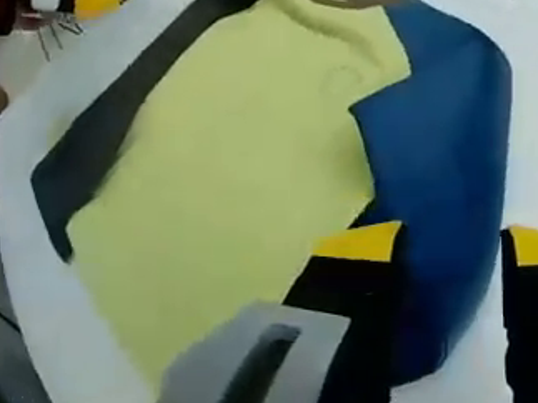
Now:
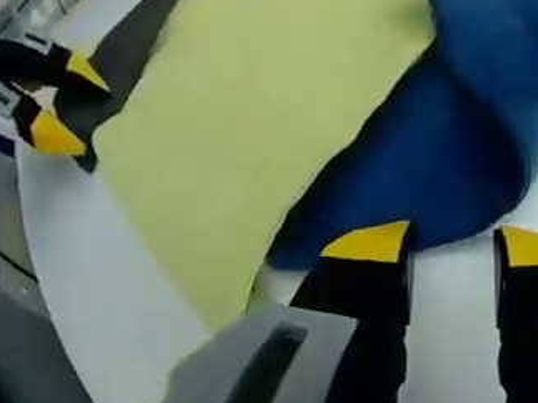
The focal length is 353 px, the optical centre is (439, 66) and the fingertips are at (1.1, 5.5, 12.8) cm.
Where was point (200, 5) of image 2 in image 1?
[167, 102]
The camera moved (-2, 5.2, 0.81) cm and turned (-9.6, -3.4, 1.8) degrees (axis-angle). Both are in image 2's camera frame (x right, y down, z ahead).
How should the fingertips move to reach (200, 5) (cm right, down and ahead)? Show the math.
In image 1: (167, 102)
Lens distortion: too large to triangulate
Estimated depth ~ 24.6 cm
Right of the camera ~ -20.2 cm
Down from the camera ~ -5.1 cm
From the fingertips = (right, down, depth) - fingertips = (-20.2, -5.1, 24.6) - (1.1, 5.5, 12.8) = (-21.3, -10.6, 11.8) cm
Between the fingers? no
